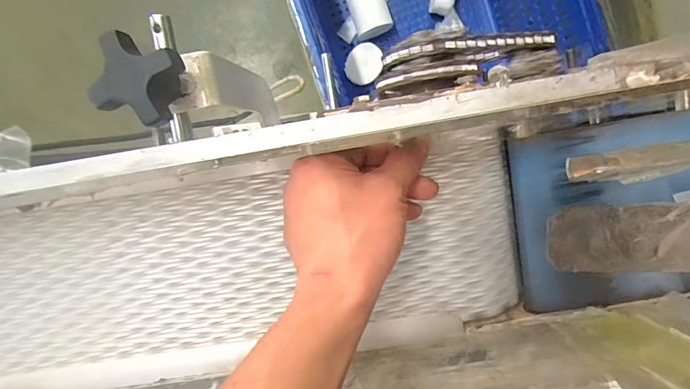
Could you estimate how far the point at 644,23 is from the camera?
0.706 meters

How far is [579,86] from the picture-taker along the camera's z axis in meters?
0.221

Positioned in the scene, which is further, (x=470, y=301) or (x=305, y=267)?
(x=470, y=301)

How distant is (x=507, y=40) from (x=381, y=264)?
23.8cm

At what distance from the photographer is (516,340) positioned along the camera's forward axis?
28.4 centimetres

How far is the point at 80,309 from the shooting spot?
343 mm

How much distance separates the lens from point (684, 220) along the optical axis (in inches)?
10.09

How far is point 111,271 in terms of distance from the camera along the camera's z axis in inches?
13.04

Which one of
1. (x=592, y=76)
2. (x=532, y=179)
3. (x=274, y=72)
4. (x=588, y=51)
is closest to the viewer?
(x=592, y=76)

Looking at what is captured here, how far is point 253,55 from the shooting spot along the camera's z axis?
1130 millimetres

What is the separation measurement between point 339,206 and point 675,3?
699 millimetres

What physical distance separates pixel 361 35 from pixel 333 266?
0.901m

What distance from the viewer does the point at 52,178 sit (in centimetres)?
22.8

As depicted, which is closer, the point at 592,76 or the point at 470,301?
the point at 592,76

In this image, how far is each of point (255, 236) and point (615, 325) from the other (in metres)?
0.260

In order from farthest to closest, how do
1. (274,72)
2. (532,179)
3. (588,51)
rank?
(274,72) → (588,51) → (532,179)

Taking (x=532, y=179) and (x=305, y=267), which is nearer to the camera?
(x=305, y=267)

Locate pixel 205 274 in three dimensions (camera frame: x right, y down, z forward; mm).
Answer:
(-112, 64, 331)

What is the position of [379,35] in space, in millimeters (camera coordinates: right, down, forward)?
(84, -388, 1010)

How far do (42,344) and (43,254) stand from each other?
80 millimetres

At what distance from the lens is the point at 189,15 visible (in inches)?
45.06

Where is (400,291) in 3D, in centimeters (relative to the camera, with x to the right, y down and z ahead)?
(4.4, 7.8, 33.2)

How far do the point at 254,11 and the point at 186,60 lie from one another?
3.119ft
